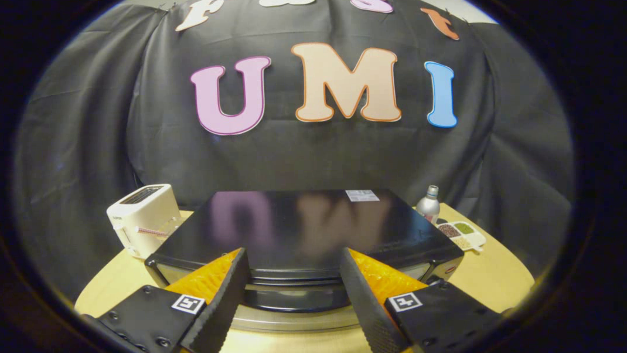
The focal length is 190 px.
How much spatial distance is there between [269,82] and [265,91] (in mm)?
35

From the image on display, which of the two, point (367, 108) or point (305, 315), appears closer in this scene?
point (305, 315)

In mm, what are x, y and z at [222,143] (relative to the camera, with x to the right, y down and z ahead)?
(-314, -133, 607)

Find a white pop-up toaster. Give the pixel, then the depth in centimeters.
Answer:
(145, 218), 29.3 centimeters

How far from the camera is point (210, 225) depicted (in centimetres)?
20.8

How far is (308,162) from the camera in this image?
640 millimetres

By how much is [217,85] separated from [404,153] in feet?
2.354

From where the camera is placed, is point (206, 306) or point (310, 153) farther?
point (310, 153)

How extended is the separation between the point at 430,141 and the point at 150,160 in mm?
1147

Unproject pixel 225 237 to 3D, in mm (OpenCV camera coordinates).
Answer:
(-97, 78, 188)

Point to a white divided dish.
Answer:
[462,234]

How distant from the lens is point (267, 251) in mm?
172

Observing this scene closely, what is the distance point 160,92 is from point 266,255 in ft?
2.693

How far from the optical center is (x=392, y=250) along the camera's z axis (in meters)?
0.171

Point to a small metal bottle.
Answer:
[428, 203]

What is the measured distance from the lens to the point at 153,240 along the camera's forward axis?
0.968ft

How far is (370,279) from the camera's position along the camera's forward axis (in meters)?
0.095

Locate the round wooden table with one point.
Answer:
(491, 283)

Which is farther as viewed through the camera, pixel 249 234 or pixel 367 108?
pixel 367 108

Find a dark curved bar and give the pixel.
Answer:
(295, 299)

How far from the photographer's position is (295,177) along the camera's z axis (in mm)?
658

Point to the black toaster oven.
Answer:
[307, 224]

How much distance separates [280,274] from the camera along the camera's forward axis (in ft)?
0.470
